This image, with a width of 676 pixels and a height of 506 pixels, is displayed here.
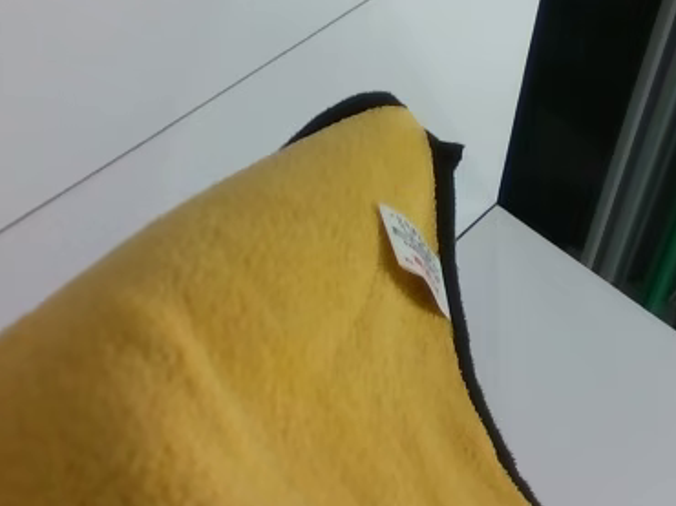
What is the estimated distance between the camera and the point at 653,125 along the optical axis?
2.649 meters

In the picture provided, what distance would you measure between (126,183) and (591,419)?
0.575 metres

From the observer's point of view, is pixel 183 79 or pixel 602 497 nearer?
pixel 183 79

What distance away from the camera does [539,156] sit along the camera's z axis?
3049mm

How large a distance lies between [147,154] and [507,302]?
54.9 centimetres

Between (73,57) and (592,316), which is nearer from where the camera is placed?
(73,57)

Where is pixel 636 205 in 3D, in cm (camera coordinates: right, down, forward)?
(76.1, -12.1, 281.2)

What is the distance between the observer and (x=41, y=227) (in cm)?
62.0

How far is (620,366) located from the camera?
1.097 meters

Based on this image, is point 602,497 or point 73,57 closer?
point 73,57

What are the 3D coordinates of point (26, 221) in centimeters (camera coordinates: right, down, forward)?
(-16.7, -1.7, 60.9)

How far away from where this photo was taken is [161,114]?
2.121 feet

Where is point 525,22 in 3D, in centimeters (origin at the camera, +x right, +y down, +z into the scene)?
(16.8, -20.7, 98.6)

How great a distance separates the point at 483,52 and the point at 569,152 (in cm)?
207.5

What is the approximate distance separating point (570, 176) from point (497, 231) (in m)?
1.901

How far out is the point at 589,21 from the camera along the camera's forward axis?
2675 mm

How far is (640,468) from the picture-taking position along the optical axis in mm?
1038

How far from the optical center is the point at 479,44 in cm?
93.6

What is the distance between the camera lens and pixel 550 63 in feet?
9.323

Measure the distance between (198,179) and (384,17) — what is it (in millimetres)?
186

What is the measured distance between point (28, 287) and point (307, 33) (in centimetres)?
23.7
